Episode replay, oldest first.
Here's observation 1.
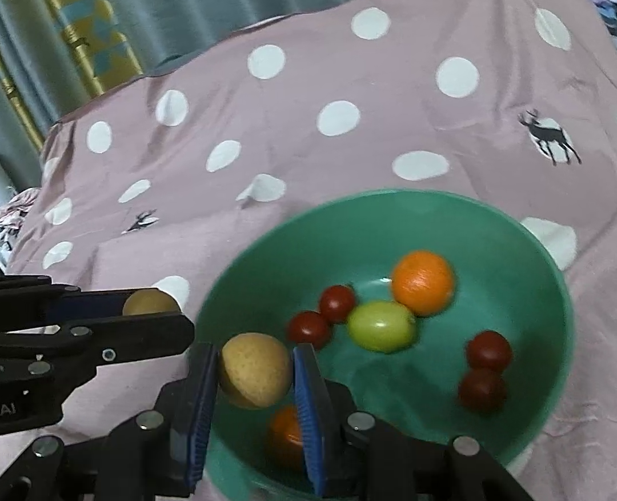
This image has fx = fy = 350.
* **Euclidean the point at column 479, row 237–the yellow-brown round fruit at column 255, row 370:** 0.17 meters.
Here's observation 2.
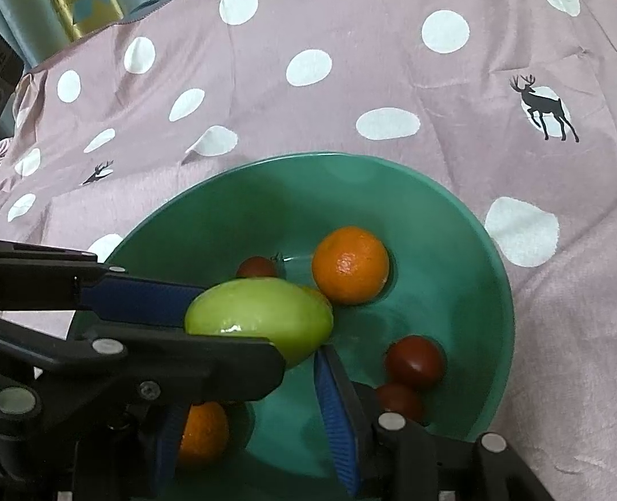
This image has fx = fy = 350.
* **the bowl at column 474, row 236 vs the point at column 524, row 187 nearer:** The bowl at column 474, row 236.
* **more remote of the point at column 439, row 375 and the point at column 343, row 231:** The point at column 343, row 231.
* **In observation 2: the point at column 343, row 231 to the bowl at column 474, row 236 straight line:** 0.08 meters.
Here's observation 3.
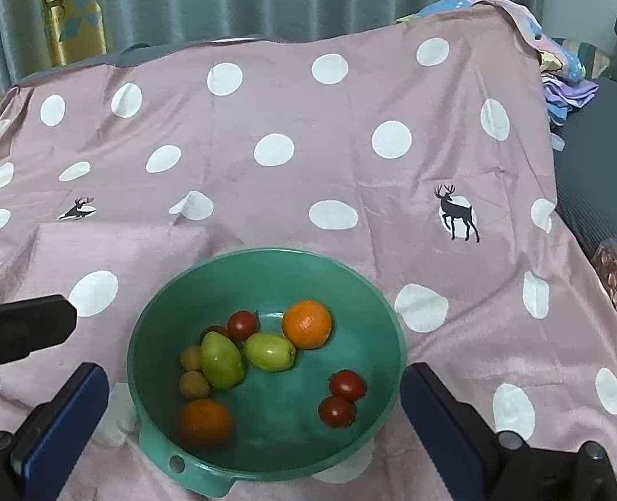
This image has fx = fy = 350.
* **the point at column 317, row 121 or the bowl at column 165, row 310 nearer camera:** The bowl at column 165, row 310.
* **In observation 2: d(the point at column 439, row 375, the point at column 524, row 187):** 0.20 meters.
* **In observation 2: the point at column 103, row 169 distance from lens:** 0.45 meters.
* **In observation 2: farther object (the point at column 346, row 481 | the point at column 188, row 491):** The point at column 188, row 491.
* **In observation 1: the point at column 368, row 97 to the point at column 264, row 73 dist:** 0.19 meters.
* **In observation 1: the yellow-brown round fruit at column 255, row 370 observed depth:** 0.10 meters.
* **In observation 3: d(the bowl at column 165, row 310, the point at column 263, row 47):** 0.56 meters.
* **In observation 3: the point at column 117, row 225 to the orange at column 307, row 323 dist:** 0.29 meters.
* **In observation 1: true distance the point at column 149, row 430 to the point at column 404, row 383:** 0.18 meters.
